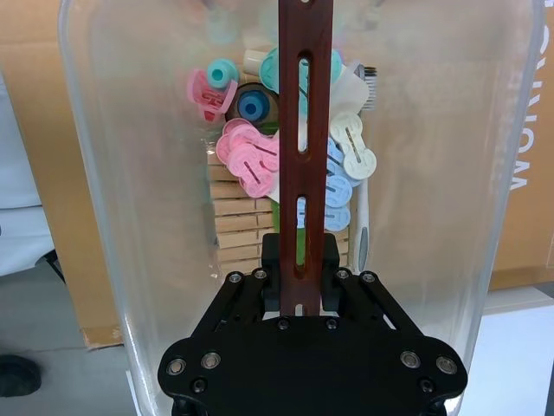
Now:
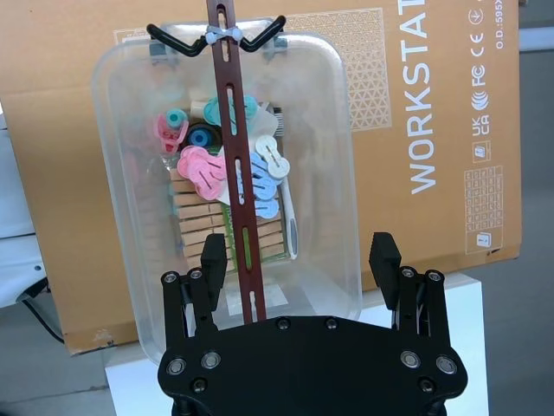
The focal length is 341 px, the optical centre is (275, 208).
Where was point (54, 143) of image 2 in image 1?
[64, 110]
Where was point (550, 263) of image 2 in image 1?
out of view
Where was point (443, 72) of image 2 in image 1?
out of view
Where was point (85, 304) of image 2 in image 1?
[103, 299]
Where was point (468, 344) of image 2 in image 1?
[535, 370]
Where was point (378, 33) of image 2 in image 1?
out of view
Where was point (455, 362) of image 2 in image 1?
on the gripper
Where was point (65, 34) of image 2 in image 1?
out of view
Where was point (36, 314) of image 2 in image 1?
[57, 272]
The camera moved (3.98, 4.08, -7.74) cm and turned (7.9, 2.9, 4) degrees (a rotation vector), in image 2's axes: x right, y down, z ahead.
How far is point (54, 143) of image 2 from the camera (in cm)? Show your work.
In image 1: (64, 110)
Lens distortion: small
With the camera's turn undone = (64, 110) rotated by (-7.9, -2.9, -4) degrees = (41, 172)
Shift in y = 172 - 143 = 29 px
Pixels from centre = 172 - 208 = -36 px
Depth = (focal length × move down - pixels from centre × move ahead) / shift = (341 × 4.08 - (-36) × (-7.74)) / 29 = (1391.28 - 278.64) / 29 = 1112.64 / 29 = 38.4 cm
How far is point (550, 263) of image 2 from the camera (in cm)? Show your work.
In image 1: out of view, so can't triangulate
Depth by eye ≈ 119.9 cm
